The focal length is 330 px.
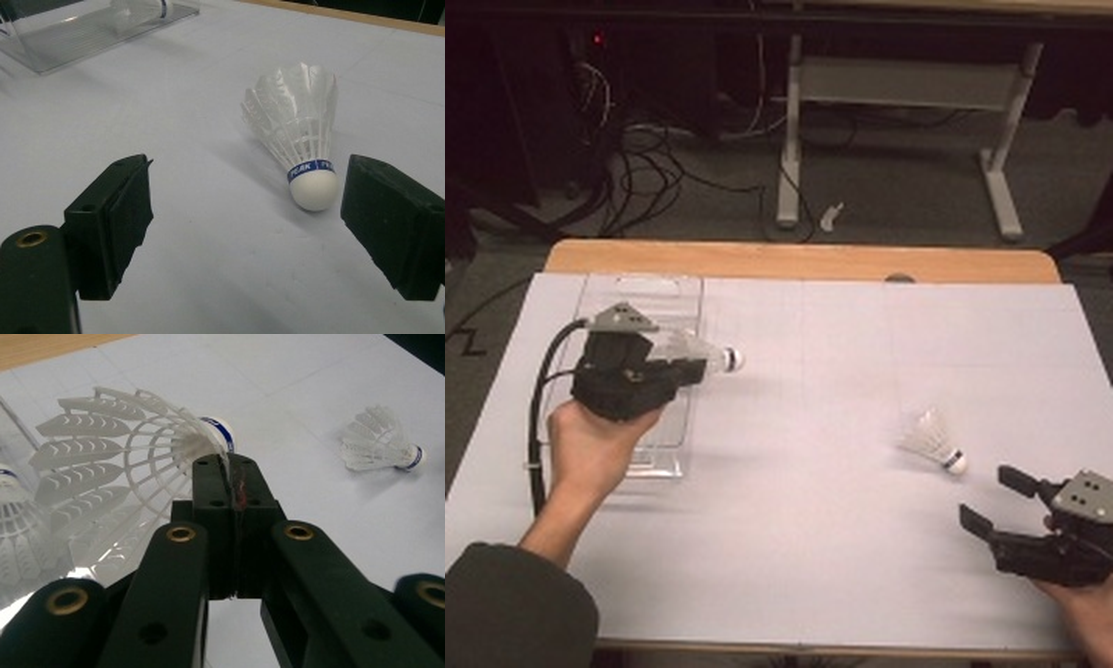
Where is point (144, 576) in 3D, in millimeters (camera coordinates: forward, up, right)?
(64, -15, -15)

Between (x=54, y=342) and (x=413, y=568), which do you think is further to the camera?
(x=54, y=342)

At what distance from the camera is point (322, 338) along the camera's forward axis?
47.0 centimetres

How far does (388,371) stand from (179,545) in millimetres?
485

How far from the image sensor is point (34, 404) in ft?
0.930

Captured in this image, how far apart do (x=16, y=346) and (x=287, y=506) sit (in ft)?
1.067

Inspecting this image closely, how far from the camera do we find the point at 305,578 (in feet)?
0.215

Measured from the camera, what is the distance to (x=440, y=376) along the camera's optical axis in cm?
48.0

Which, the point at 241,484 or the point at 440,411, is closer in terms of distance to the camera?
the point at 241,484

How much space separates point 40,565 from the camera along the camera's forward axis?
0.204 metres

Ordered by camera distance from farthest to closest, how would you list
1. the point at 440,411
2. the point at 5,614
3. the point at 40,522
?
the point at 440,411
the point at 40,522
the point at 5,614

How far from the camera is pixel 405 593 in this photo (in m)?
0.064

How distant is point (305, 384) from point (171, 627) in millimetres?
398

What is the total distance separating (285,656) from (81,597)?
0.046 meters

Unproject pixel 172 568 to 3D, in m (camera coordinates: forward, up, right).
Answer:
(0.067, -0.014, -0.010)

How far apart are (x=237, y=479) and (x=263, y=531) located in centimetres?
2.4

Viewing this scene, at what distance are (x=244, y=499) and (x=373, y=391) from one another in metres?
0.401

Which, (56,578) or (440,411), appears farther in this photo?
(440,411)

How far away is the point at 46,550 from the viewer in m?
0.206

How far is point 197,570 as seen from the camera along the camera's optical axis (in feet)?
0.218

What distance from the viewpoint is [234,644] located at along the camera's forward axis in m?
0.216

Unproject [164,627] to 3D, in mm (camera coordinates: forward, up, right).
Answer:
(53, -20, -10)

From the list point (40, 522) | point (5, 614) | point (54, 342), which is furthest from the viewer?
point (54, 342)
